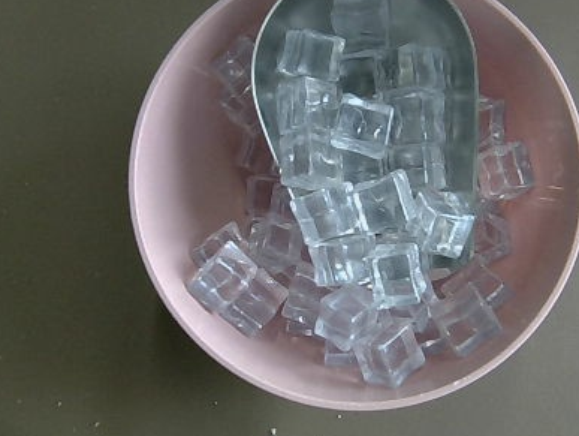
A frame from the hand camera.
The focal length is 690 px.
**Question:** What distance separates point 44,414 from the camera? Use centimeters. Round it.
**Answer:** 39

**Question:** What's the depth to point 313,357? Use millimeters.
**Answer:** 337

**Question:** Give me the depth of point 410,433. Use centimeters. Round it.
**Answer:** 38

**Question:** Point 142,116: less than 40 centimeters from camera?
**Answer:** Yes.

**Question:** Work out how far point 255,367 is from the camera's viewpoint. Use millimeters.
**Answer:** 305

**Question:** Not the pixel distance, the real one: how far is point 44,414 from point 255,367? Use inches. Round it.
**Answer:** 6

